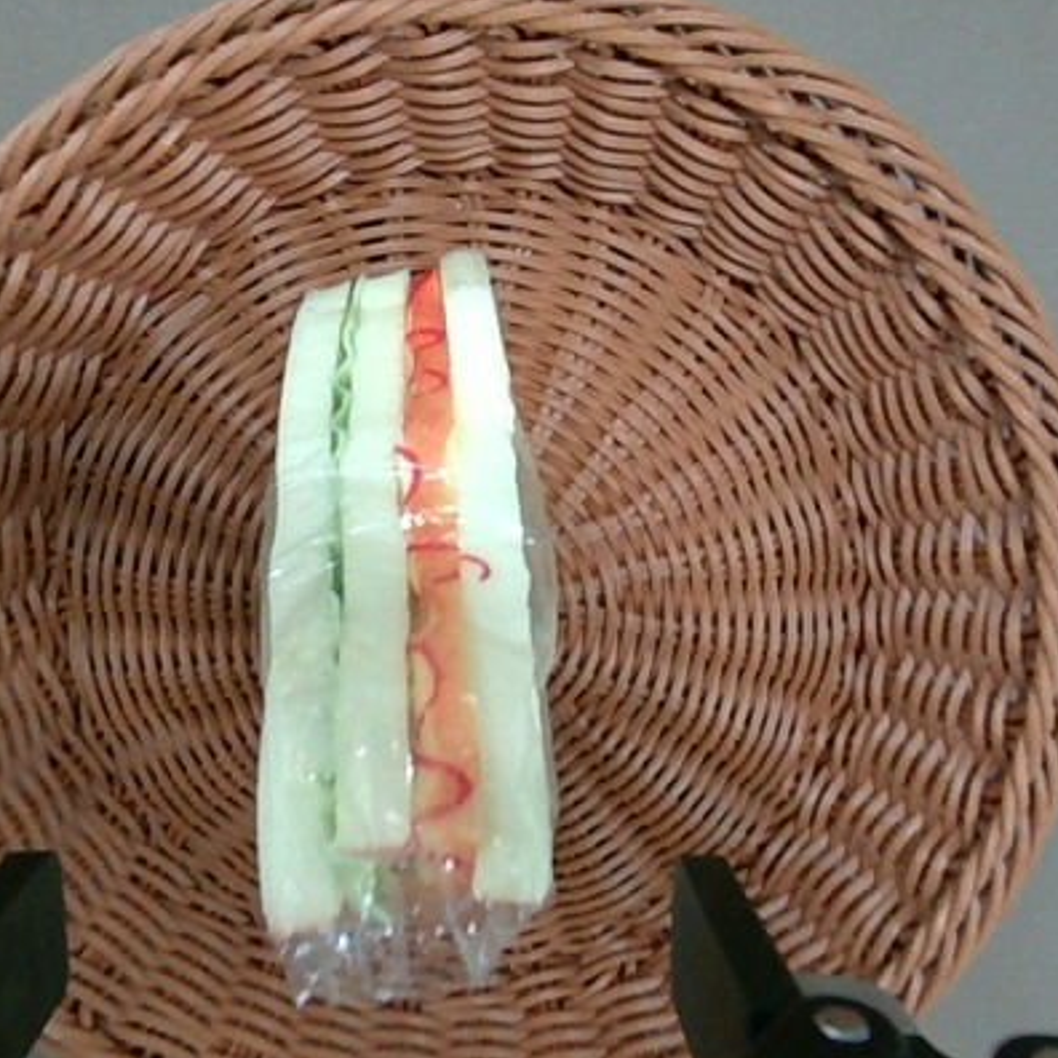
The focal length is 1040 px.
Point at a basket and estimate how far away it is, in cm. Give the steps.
Location: (800, 404)
Opposite edges: (195, 18), (680, 1039)
Apparent size = √((680 − 195)² + (1039 − 18)²) = 1130 px
True size ≈ 27.1 cm
Depth = focal length × true size ÷ apparent size = 1040 × 27.1 ÷ 1130 = 24.9 cm
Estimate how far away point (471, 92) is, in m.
0.231
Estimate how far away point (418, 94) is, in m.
0.231
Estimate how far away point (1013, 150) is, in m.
0.269
